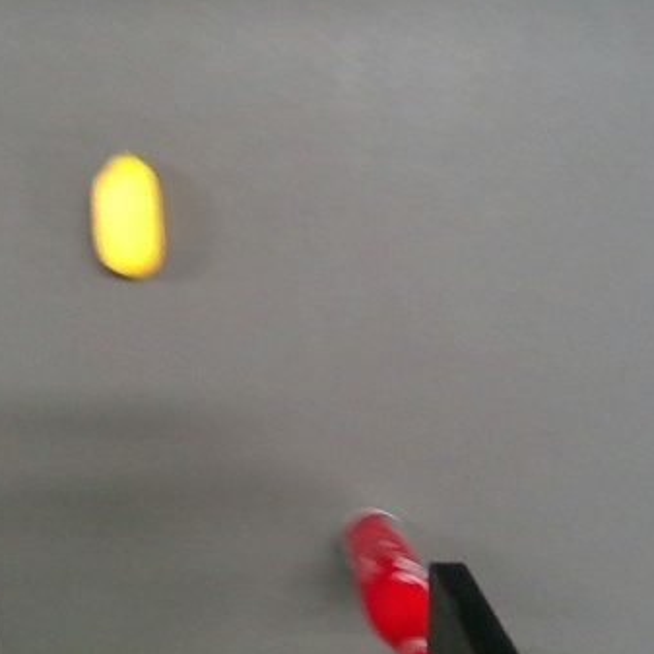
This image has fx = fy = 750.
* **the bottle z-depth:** 53.0 centimeters
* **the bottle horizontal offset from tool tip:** right: 10.9 centimeters
